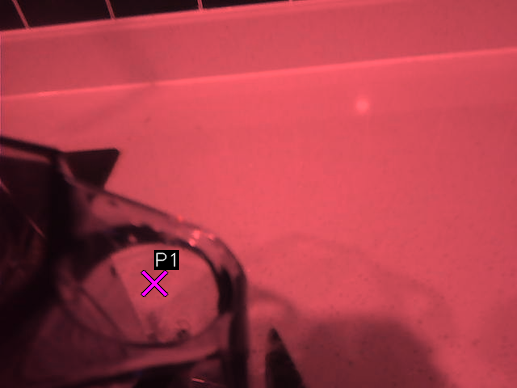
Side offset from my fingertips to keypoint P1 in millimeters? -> left by 44 mm
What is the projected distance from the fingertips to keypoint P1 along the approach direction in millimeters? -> roughly 63 mm
